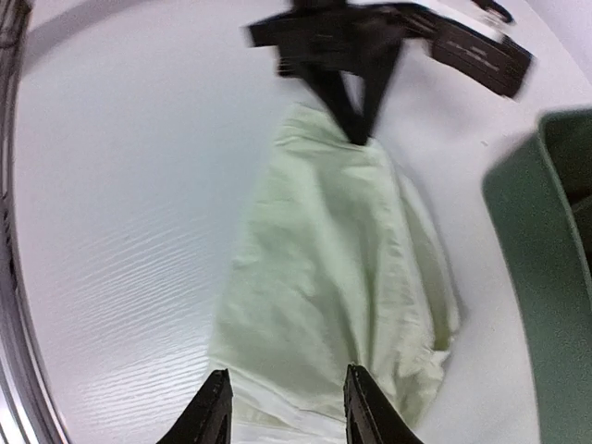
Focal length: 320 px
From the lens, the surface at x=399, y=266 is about 8.0 in away.
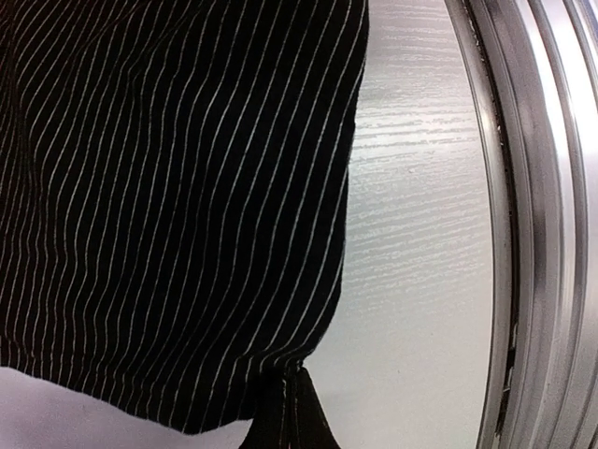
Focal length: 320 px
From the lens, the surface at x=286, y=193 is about 3.9 in away.
